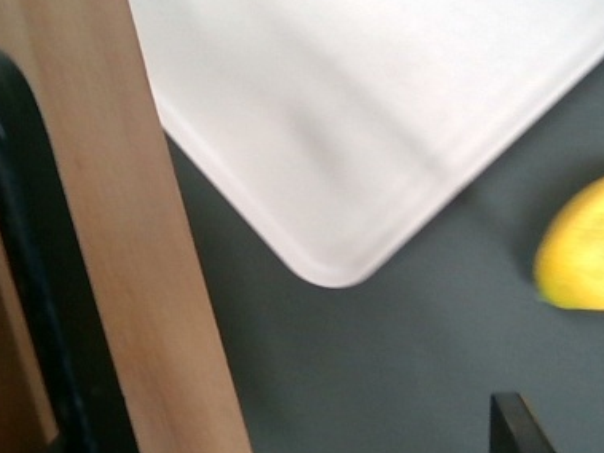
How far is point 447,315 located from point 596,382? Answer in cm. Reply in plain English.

The segment joining point 447,315 and point 596,382 has a length of 9.2 centimetres.

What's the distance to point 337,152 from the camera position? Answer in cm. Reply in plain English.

The depth of point 337,152 is 36.8 centimetres.

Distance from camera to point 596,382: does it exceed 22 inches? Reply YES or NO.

NO.

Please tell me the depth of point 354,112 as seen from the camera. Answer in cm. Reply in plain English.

Point 354,112 sits 35.9 centimetres from the camera.

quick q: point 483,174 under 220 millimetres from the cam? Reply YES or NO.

NO.

